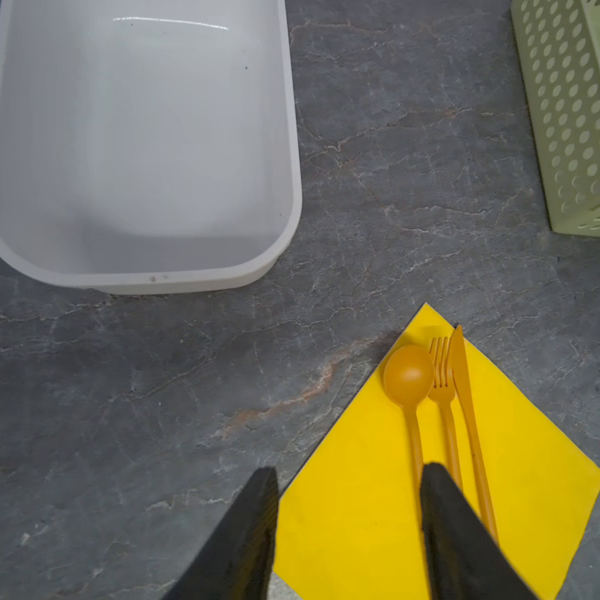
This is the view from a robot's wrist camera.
Should the camera swing left or right to bring the knife at <458, 353> toward the centre of the view?
A. left
B. right
B. right
Which gripper side, left or right, should face the fork at <445, 390> for a sideways push, as the camera sees it?
A. right
B. left
A. right
Suppose the knife at <458, 353> was the goal and the gripper had been traveling to the right as the camera sees it. Has it stopped short or overshot?
A. overshot
B. stopped short
B. stopped short
Sweeping sideways from the photo's centre, which direction gets you to the edge without ever passing the spoon at <408, 369>, right or left?
A. left
B. right
A. left
